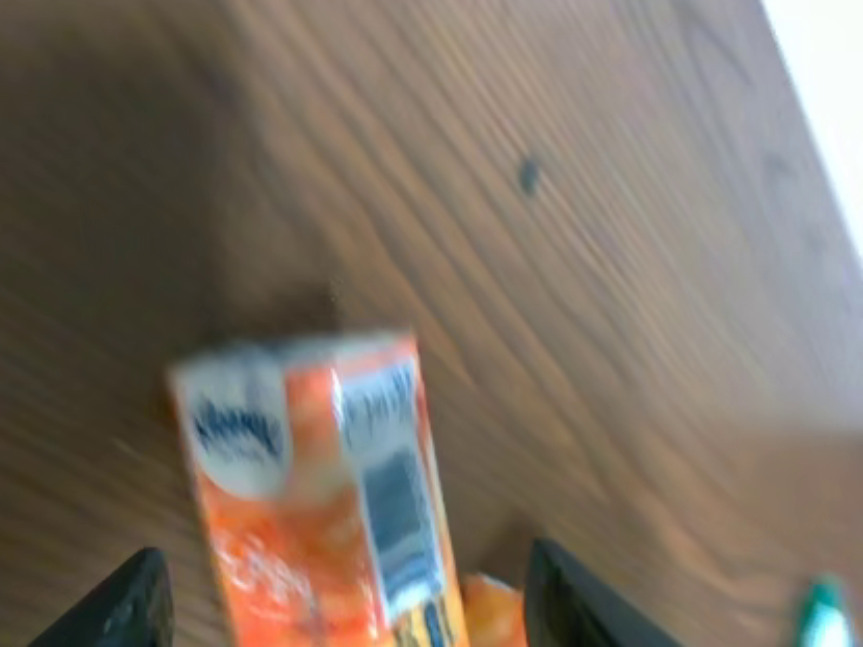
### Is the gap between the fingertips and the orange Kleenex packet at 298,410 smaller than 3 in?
Yep

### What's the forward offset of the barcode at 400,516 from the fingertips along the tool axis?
1.0 in

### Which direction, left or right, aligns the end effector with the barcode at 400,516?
Right

